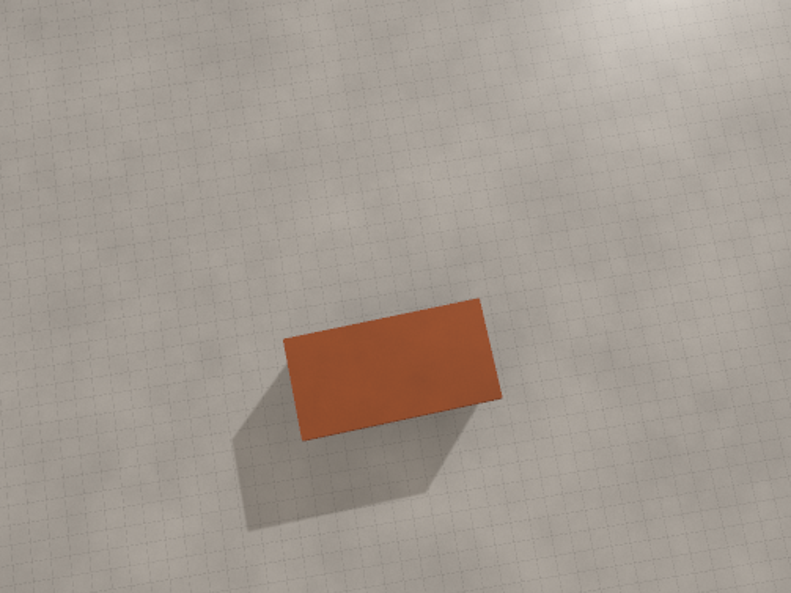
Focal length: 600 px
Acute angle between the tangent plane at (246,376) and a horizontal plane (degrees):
0 degrees
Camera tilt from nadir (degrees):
8 degrees
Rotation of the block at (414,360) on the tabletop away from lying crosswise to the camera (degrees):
12 degrees
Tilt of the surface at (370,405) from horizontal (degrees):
0 degrees
